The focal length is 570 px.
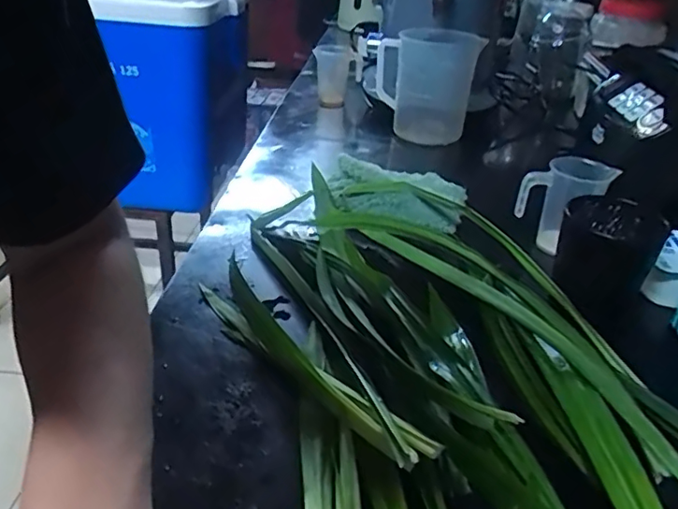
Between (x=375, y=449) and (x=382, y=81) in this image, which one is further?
(x=382, y=81)

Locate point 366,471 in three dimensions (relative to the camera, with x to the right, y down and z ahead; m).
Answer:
(0.015, 0.122, 0.322)

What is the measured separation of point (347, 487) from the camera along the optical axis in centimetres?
31.2

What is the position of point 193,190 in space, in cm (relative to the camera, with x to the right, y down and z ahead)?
(-34.3, -15.1, 133.7)

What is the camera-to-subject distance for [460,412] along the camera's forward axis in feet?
1.086

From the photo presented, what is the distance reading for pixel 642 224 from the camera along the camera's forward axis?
1.402ft

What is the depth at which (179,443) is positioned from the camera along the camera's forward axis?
343mm

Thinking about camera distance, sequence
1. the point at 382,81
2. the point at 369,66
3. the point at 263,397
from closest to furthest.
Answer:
the point at 263,397
the point at 382,81
the point at 369,66

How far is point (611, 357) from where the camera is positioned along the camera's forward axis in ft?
1.284

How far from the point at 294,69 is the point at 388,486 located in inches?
99.25

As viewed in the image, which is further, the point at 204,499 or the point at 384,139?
the point at 384,139

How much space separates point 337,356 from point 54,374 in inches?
7.00

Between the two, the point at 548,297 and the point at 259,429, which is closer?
the point at 259,429

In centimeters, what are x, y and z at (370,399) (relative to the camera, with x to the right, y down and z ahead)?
(2.0, 8.9, 35.0)

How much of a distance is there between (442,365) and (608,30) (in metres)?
0.791

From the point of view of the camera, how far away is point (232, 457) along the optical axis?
13.32 inches

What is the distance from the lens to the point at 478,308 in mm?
446

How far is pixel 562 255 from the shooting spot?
53.2cm

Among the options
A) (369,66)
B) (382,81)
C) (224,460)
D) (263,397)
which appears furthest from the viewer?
(369,66)

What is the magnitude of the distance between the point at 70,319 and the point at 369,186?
1.121 ft

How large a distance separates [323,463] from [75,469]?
0.133 metres

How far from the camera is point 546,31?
1.054 meters
